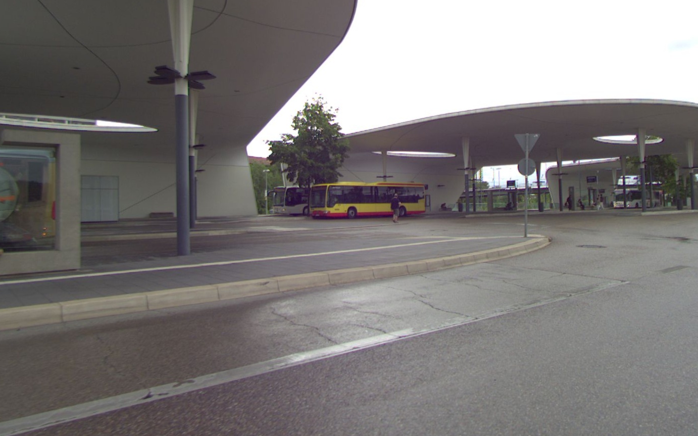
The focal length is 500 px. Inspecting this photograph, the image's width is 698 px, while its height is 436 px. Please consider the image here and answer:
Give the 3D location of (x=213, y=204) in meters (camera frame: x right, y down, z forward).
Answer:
(-13.58, -1.31, 50.55)

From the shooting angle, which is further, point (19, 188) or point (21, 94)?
point (21, 94)

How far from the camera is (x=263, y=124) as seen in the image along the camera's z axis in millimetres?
38252

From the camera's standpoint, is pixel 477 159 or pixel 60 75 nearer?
pixel 60 75

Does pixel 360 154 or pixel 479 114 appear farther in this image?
pixel 360 154

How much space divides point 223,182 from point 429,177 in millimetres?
30675

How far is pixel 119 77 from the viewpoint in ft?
74.0

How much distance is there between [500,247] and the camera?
1223cm

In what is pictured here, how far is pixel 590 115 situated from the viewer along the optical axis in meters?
35.8

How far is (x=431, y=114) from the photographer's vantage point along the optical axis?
38.8 metres

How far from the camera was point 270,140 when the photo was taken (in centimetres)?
4381

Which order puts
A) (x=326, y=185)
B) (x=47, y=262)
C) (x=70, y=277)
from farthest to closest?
(x=326, y=185)
(x=47, y=262)
(x=70, y=277)

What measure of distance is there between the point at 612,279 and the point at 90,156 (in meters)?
44.1

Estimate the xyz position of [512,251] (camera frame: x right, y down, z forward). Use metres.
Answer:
(4.06, 0.80, 12.50)

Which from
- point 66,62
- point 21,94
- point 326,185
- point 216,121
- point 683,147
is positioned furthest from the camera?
point 683,147

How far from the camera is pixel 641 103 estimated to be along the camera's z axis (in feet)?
112

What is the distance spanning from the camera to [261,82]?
24.5m

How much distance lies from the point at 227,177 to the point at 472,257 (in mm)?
43016

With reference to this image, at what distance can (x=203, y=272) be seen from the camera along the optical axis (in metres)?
8.82

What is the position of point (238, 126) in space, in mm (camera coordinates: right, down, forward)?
(-8185, -6535, 36685)

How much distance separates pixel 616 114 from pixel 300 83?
2394 centimetres

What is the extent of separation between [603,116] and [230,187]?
34.6 m

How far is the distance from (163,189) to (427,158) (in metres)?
33.8
